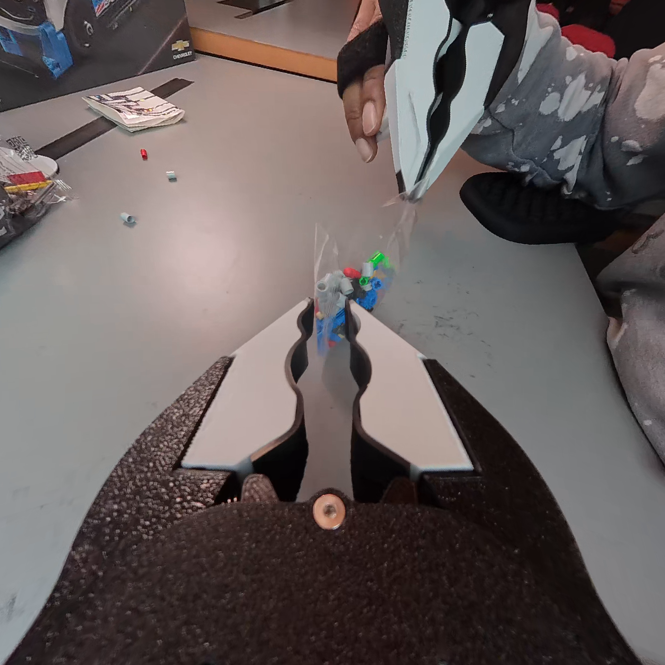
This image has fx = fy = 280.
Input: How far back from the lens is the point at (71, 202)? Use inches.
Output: 10.5
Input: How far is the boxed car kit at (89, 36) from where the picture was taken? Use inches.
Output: 15.1
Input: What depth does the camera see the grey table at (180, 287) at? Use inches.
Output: 8.8
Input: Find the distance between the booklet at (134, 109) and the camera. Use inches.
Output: 14.4
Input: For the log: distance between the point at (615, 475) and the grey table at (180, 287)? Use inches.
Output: 13.0
